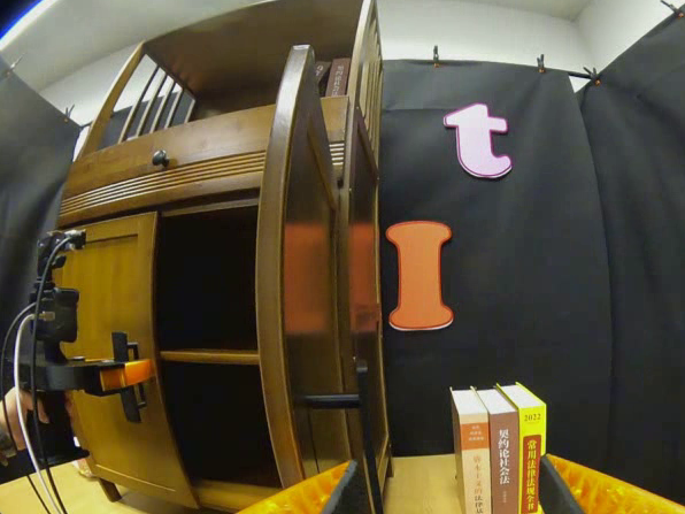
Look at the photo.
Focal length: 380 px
Which has more distance from the camera: pixel (540, 221) or pixel (466, 500)?
pixel (540, 221)
Which has more distance from the camera: pixel (492, 178) or pixel (589, 406)?
pixel (492, 178)
Which has more distance from the camera: pixel (532, 91) or pixel (192, 59)?
pixel (532, 91)
What's the as-the-crow-flies distance from pixel (540, 221) to pixel (466, 500) (mm)? Leave out the unit.
866
camera to pixel (474, 198) distance pls
Answer in mm. Leave out the unit.
1015
